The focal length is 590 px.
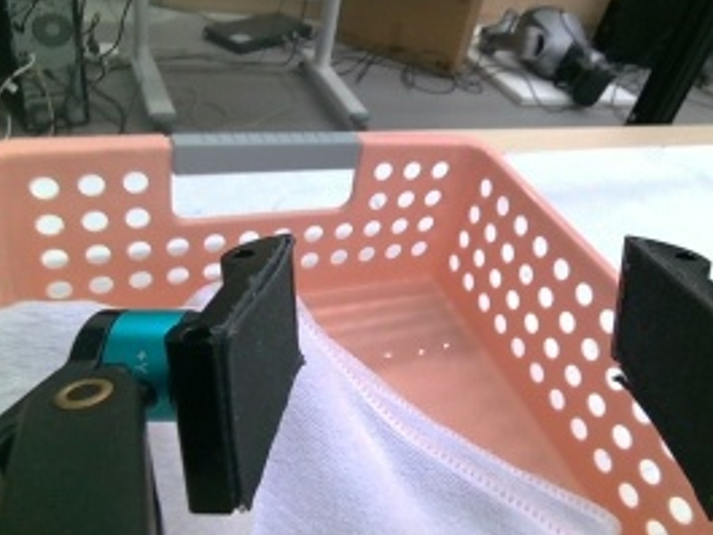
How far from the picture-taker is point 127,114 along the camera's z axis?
5.377 ft

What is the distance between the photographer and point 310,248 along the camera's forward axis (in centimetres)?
28.3

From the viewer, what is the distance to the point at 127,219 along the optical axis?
0.24 meters

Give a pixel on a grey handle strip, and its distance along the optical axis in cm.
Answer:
(259, 151), 24.2 cm

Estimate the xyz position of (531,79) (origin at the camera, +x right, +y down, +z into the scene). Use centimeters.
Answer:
(75.4, -81.1, 243.8)

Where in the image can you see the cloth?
[396, 493]

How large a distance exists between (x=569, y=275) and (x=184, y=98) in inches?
69.06

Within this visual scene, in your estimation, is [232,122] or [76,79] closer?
[76,79]

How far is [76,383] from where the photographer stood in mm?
69

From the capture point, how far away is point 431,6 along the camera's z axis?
222.3 centimetres

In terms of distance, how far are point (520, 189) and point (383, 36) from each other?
7.523 ft

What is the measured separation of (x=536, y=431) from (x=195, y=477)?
0.695 feet

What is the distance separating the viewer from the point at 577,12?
9.957 feet

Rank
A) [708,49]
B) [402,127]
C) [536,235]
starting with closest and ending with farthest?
1. [536,235]
2. [708,49]
3. [402,127]

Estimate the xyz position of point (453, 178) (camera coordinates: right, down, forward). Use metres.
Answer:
(0.048, -0.044, 0.284)

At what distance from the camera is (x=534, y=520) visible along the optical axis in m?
0.20

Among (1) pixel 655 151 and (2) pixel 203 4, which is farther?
(2) pixel 203 4

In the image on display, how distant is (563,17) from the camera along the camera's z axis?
2.42 metres

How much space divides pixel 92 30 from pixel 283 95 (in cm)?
65.9
